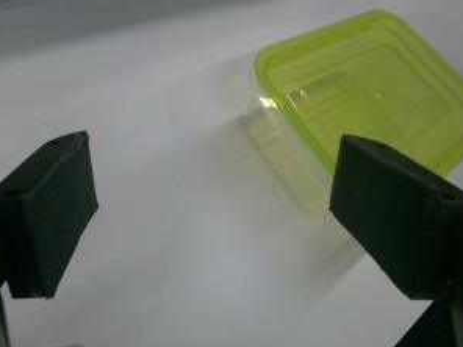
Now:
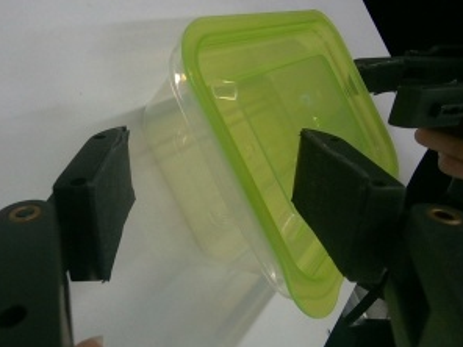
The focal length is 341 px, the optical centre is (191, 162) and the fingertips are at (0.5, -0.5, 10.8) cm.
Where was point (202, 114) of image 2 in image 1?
[281, 115]
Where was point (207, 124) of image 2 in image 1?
[286, 121]
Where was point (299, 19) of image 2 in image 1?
[357, 22]
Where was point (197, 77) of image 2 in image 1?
[271, 88]
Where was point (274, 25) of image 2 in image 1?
[330, 34]
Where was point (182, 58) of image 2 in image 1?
[256, 77]
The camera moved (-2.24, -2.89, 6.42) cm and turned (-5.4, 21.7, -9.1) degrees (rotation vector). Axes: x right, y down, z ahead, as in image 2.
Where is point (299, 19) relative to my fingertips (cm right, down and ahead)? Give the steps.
Match in image 1: (357, 22)
Lens distortion: small
Without the rotation = (357, 22) rotated by (5.4, -21.7, 9.1) degrees = (240, 18)
Parallax in x = 240 - 299 = -59 px
Pixels from centre = 240 - 191 = 49 px
Depth = (focal length * move right - pixels from centre * move ahead) / parallax = (341 * (-2.24) - 49 * 6.42) / (-59) = (-763.84 - 314.58) / (-59) = -1078.42 / (-59) = 18.3 cm
Right of the camera ≈ 5.9 cm
Down from the camera ≈ -7.8 cm
Offset = (right, down, depth) - fingertips = (5.9, -7.8, 18.3) - (0.5, -0.5, 10.8) = (5.4, -7.3, 7.5) cm
If I closed now, would that point be between the fingertips? no
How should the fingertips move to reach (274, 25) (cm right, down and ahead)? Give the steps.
Match in image 1: (330, 34)
Lens distortion: small
Without the rotation = (330, 34) rotated by (5.4, -21.7, 9.1) degrees = (216, 22)
Parallax in x = 216 - 274 = -58 px
Pixels from centre = 216 - 191 = 25 px
Depth = (focal length * move right - pixels from centre * move ahead) / parallax = (341 * (-2.24) - 25 * 6.42) / (-58) = (-763.84 - 160.5) / (-58) = -924.34 / (-58) = 15.9 cm
Right of the camera = (x - centre x) * depth / focal length = (274 - 191) * 15.9 / 341 = 3.9 cm
Down from the camera = (y - centre y) * depth / focal length = (25 - 162) * 15.9 / 341 = -6.4 cm
Offset = (right, down, depth) - fingertips = (3.9, -6.4, 15.9) - (0.5, -0.5, 10.8) = (3.4, -5.9, 5.1) cm
If I closed now, would that point be between the fingertips? no
